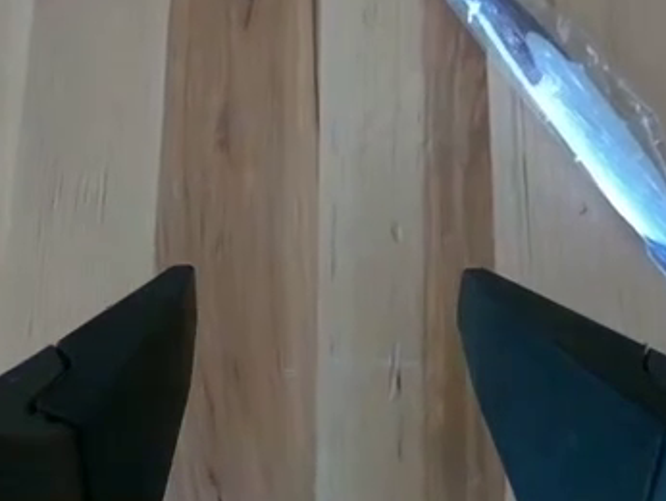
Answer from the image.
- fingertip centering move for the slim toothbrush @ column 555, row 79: Right: 5.8 cm and up: 3.1 cm.
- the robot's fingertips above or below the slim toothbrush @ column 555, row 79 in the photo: Below.
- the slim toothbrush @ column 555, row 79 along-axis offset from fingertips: 5.3 cm.
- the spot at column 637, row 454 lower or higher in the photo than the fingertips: Lower.
